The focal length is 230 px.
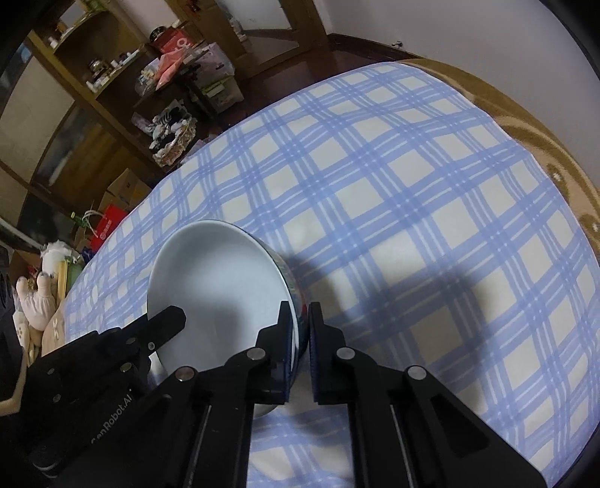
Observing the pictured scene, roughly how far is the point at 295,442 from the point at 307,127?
0.279 meters

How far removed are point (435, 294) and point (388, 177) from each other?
0.094 m

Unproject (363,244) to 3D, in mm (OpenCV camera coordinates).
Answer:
(45, -4, 156)

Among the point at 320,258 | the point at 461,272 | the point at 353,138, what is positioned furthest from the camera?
the point at 353,138

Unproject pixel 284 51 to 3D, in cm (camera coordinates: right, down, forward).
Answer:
(-12.0, -153.3, 129.8)

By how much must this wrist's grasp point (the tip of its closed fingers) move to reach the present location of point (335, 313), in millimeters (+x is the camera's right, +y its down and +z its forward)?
(23, 6, 19)

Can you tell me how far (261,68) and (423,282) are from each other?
1.893m

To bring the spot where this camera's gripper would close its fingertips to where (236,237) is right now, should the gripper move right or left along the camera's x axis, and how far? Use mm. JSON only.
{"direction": "left", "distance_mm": 38}

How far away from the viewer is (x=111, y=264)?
28.9cm

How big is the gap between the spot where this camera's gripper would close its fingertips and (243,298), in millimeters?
43

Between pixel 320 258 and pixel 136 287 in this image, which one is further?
pixel 136 287

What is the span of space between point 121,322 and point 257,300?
0.774 feet

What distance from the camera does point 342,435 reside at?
109 millimetres

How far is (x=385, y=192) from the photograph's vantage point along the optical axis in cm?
16.2

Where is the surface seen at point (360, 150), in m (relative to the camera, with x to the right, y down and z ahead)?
(0.053, -0.086, 0.183)

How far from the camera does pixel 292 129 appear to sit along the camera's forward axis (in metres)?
0.226

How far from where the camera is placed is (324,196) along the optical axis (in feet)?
0.601

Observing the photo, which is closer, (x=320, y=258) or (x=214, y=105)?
(x=320, y=258)

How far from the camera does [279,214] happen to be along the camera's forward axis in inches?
7.69

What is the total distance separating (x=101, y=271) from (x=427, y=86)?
57.1 centimetres

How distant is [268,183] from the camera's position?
0.697 feet

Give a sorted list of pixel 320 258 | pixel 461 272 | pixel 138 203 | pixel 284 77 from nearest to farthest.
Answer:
pixel 461 272, pixel 320 258, pixel 138 203, pixel 284 77

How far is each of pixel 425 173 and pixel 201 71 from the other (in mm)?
1251

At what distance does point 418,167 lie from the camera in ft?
0.515

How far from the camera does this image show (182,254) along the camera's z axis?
14.0cm

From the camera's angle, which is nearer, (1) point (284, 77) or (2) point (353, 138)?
(2) point (353, 138)

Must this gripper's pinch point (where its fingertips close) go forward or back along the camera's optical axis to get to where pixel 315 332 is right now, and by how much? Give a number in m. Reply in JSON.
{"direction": "back", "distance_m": 0.036}
